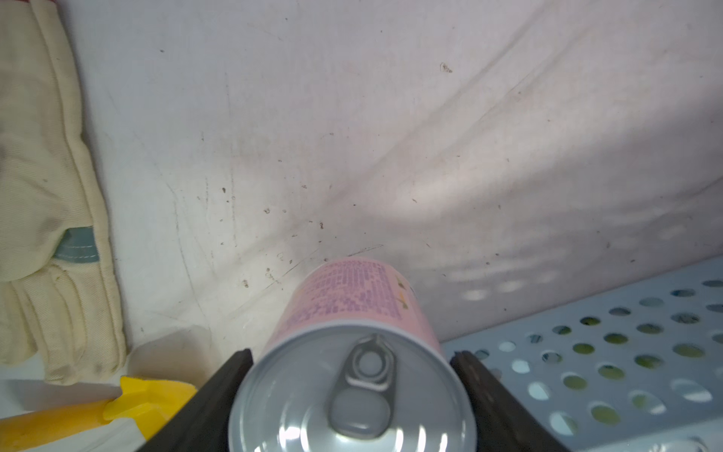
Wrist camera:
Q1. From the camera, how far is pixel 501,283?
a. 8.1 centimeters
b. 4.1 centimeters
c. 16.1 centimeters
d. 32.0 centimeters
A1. c

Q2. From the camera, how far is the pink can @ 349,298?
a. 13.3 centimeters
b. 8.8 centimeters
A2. b

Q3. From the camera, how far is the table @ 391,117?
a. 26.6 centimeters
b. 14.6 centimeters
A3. b

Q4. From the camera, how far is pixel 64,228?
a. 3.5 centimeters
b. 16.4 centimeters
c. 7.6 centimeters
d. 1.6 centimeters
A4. b

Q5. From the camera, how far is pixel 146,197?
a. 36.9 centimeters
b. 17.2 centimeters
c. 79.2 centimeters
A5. b

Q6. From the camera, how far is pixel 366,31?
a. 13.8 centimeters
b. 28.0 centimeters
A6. a

